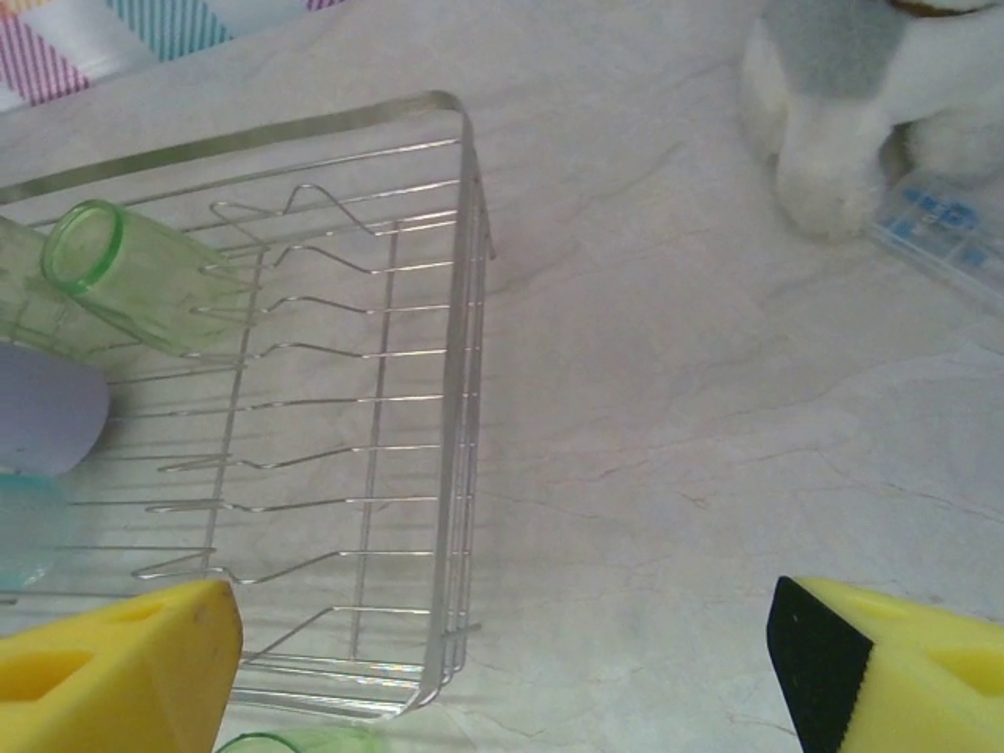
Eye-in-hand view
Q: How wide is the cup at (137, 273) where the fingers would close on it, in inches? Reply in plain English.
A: Best guess: 2.8 in.
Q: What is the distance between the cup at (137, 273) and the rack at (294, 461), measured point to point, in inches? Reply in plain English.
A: Around 6.0 in, point to point.
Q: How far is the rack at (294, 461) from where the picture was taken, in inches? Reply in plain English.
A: 16.1 in from the camera.
